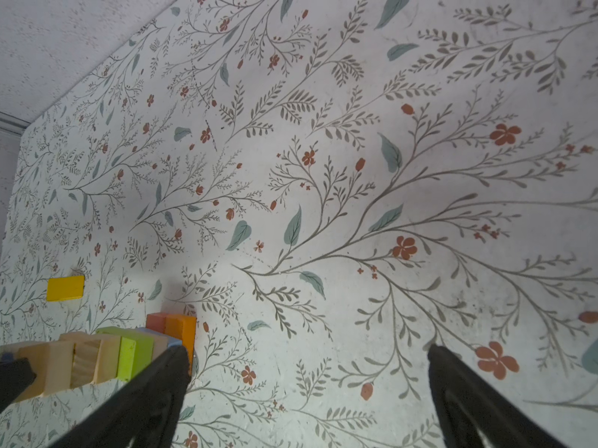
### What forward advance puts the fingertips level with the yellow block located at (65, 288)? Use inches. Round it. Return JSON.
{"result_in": 8}

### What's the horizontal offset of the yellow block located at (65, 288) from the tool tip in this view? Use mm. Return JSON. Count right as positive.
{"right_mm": -339}

